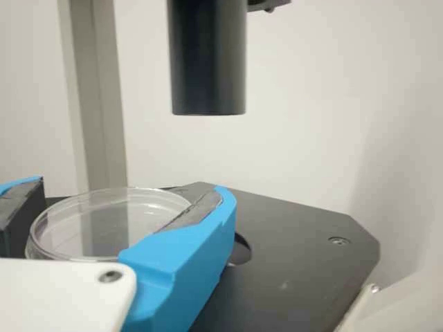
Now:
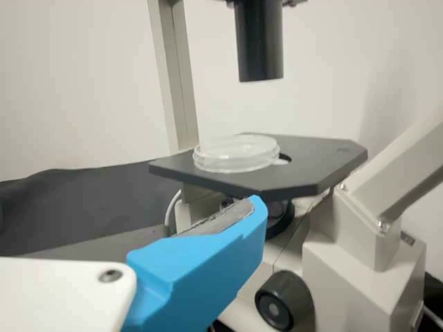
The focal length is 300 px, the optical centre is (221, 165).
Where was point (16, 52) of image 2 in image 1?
out of view
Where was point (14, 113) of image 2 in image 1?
out of view
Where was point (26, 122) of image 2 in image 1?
out of view
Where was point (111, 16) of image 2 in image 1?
out of view
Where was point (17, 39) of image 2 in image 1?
out of view
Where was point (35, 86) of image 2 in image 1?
out of view
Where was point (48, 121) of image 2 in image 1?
out of view
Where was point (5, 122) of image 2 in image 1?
out of view
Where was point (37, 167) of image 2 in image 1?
out of view
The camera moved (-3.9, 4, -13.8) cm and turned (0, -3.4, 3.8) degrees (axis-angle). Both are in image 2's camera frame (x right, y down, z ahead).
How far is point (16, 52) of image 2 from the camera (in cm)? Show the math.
Match in image 1: out of view, so can't triangulate
Depth ≈ 101.8 cm
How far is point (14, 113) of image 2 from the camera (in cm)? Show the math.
Match in image 1: out of view, so can't triangulate
Depth ≈ 107.1 cm
